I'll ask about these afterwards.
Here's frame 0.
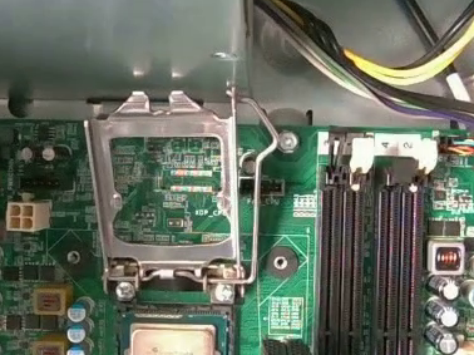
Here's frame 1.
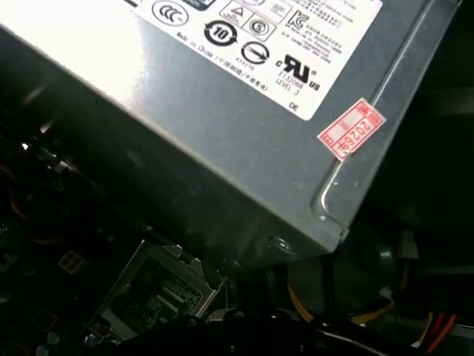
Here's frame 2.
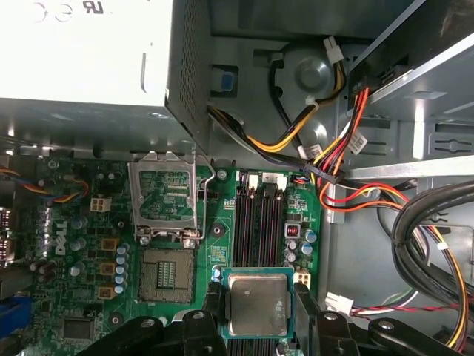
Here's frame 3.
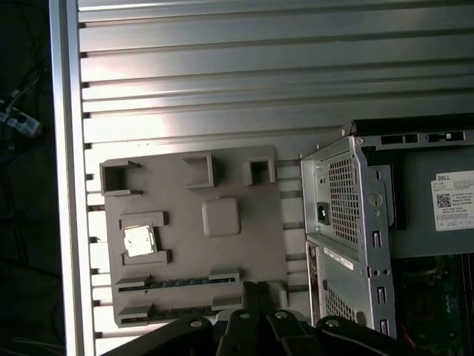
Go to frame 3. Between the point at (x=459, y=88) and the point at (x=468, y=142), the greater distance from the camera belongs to the point at (x=459, y=88).
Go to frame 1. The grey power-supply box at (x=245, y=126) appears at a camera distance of 2.1 in.
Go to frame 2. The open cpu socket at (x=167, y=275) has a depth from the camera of 8.9 in.
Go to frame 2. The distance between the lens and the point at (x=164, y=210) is 9.0 in.
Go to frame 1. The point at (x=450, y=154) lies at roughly 5.4 in from the camera.
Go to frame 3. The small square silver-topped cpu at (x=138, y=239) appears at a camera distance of 13.7 in.
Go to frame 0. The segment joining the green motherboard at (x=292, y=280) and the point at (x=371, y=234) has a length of 1.3 in.
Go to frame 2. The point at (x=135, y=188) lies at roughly 8.4 in from the camera.
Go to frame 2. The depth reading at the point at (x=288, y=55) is 9.5 in.
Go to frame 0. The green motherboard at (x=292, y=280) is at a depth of 7.1 in.
